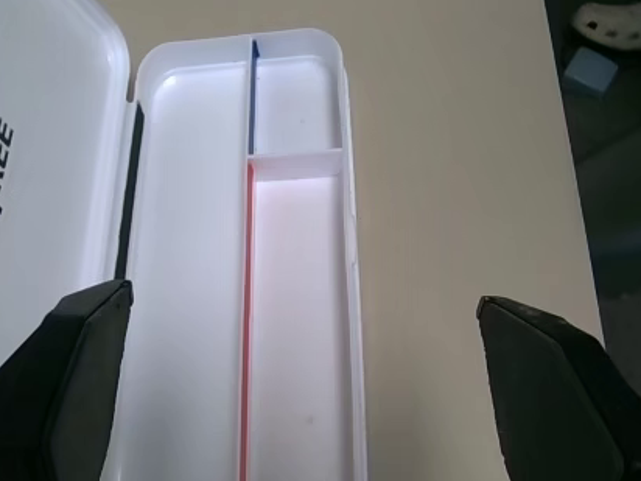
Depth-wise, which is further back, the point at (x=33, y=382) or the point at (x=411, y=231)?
the point at (x=411, y=231)
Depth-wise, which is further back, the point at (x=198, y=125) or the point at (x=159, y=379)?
the point at (x=198, y=125)
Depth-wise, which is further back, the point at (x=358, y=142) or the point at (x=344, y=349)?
the point at (x=358, y=142)
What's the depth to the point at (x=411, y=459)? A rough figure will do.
19 cm
